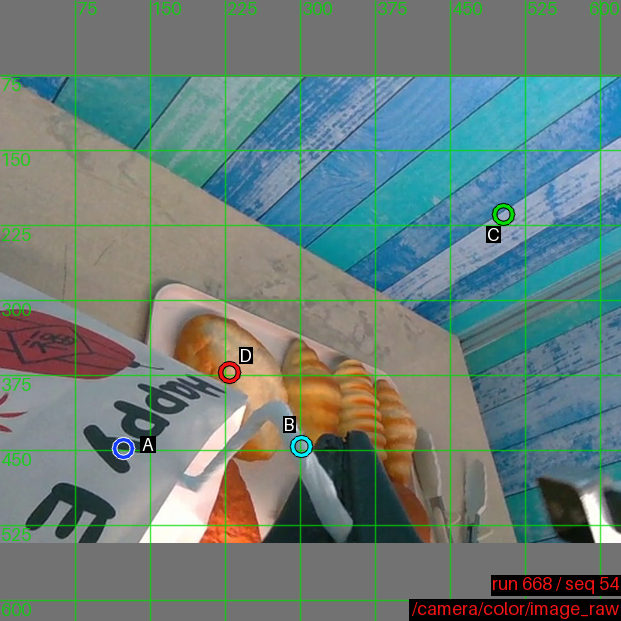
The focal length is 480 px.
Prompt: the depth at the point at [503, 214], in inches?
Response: 29.0 inches

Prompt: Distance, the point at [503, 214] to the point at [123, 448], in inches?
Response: 28.4 inches

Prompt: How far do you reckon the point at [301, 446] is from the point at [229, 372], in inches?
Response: 14.4 inches

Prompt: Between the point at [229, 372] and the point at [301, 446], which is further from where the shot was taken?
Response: the point at [229, 372]

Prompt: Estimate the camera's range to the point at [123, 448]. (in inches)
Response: 5.6 inches

